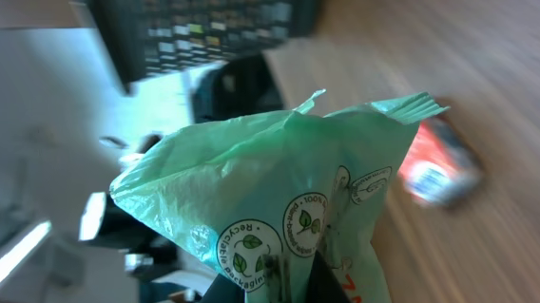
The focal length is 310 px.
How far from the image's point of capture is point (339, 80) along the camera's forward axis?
399 millimetres

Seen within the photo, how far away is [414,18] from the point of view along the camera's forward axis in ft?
0.818

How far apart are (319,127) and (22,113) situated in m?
3.185

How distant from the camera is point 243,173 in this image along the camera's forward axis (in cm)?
7.8

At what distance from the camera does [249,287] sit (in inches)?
2.86

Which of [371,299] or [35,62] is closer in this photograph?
[371,299]

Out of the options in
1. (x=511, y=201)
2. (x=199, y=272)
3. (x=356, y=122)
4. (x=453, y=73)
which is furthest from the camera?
(x=199, y=272)

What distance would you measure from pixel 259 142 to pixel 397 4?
0.821 feet

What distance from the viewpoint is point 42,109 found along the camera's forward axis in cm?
255.5

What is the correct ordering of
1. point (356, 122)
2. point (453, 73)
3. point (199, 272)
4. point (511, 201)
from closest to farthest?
point (356, 122) → point (511, 201) → point (453, 73) → point (199, 272)

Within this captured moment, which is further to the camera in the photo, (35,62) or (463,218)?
(35,62)

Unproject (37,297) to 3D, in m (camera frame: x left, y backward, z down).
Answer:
(2.141, -2.884, 1.352)

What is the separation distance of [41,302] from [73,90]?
200.7 cm

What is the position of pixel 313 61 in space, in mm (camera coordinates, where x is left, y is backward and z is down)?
(-68, -475, -140)

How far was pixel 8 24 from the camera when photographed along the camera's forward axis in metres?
0.718

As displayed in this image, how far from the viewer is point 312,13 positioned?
0.427 m

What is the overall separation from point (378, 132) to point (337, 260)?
0.047 metres

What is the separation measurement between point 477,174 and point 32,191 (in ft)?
11.331

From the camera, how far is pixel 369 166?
0.330 feet

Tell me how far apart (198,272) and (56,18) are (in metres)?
0.686

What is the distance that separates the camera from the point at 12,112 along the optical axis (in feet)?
8.244

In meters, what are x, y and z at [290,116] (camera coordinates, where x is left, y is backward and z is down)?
(-0.006, -0.089, -0.010)
